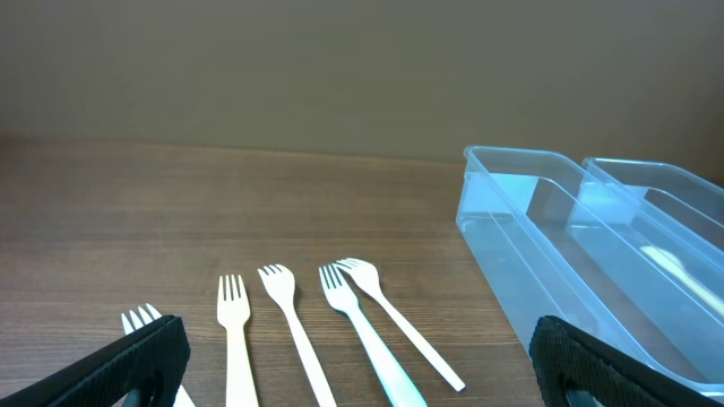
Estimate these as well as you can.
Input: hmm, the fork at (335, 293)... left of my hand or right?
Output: left
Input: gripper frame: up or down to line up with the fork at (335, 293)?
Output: down
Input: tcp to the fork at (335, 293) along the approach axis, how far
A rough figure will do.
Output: about 0.20 m
